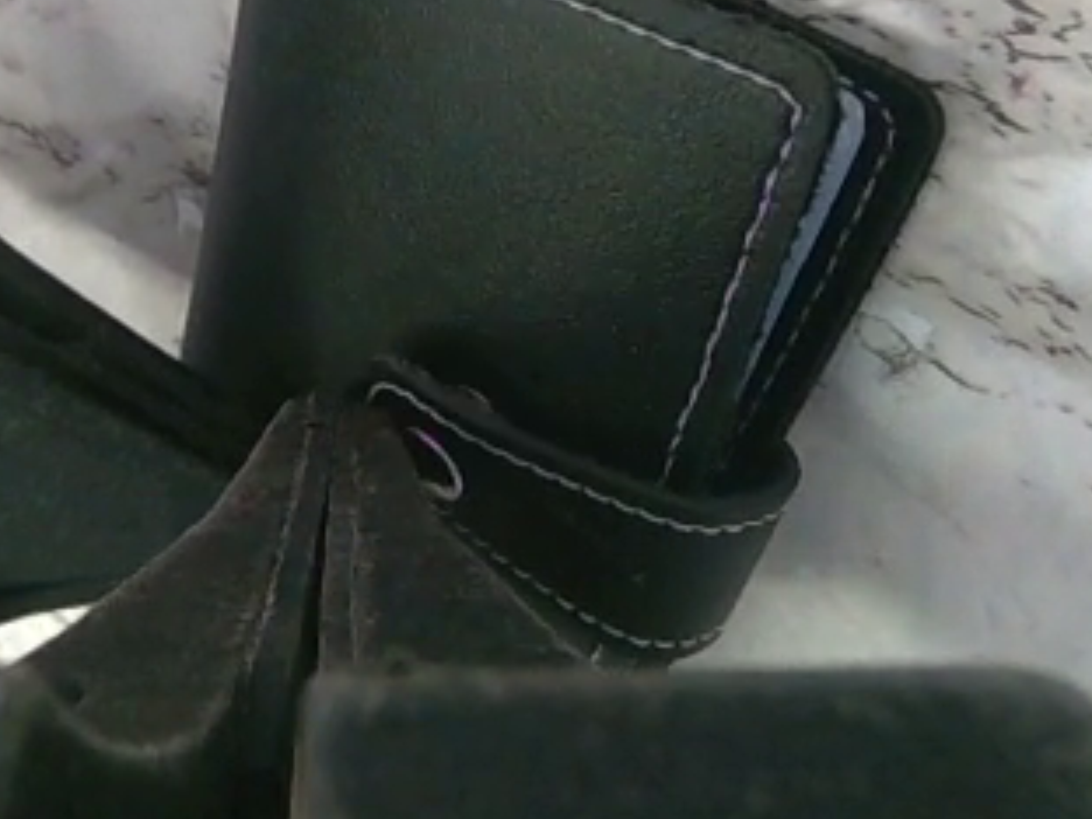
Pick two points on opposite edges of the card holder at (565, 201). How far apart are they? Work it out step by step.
Real size ≈ 7.2 cm
Edge pixels: (224, 102), (811, 383)
Apparent size = √((811 - 224)² + (383 - 102)²) = 651 px
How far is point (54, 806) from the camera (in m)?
0.041
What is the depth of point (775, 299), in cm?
12.7
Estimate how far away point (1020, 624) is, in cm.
13.9
